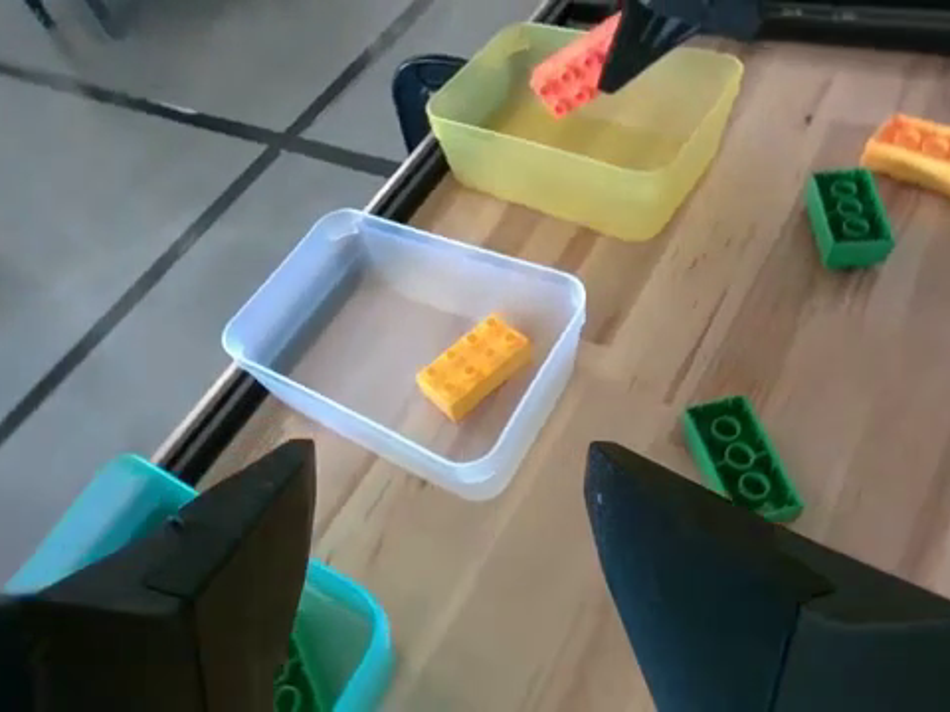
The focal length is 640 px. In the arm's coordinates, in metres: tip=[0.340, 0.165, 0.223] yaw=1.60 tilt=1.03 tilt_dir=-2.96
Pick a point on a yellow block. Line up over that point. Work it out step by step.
Yellow block: at (474, 366)
Spot straight below the gripper: below the image
Offset right in the image: about -0.022 m
Offset up in the image: about 0.179 m
Image right, in the arm's axes = (cos(yaw), sin(yaw)) = (cos(1.60), sin(1.60)) = (-0.029, 1.000)
Image up, in the arm's axes = (-sin(yaw), cos(yaw)) = (-1.000, -0.029)
Move = offset right * image right + offset up * image up = -0.022 * (-0.029, 1.000) + 0.179 * (-1.000, -0.029) = (-0.178, -0.027) m
New position = tip + move = (0.340, 0.165) + (-0.178, -0.027) = (0.162, 0.138) m
Length of the move = sqrt((-0.178)^2 + (-0.027)^2) = 0.180 m
Already lined up (within 0.02 m)? 0.180 >= 0.02, so no
